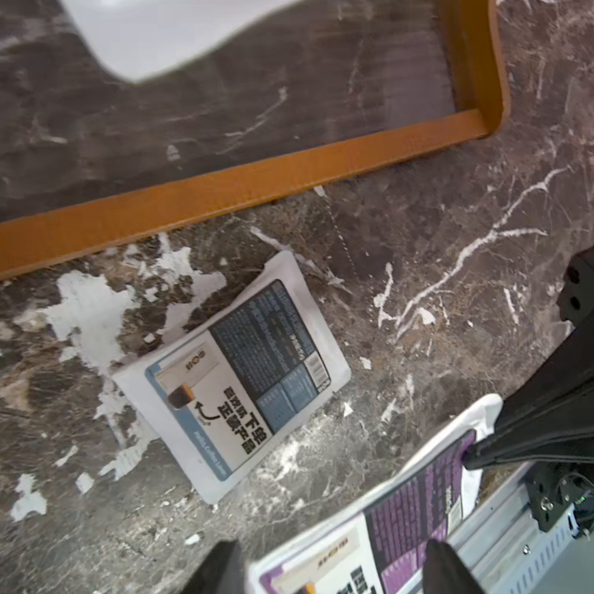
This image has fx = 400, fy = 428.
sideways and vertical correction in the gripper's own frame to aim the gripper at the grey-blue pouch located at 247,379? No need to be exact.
0.05 m left / 0.04 m down
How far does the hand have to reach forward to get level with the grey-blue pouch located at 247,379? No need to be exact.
about 0.14 m
